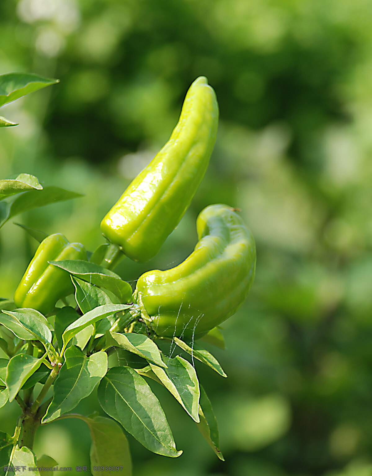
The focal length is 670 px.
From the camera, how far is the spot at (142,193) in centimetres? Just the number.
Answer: 38.0
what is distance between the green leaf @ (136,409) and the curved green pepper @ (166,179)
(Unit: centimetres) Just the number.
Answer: 13.1
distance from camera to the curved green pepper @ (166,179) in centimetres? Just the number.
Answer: 37.9
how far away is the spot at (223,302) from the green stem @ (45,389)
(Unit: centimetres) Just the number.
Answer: 10.5
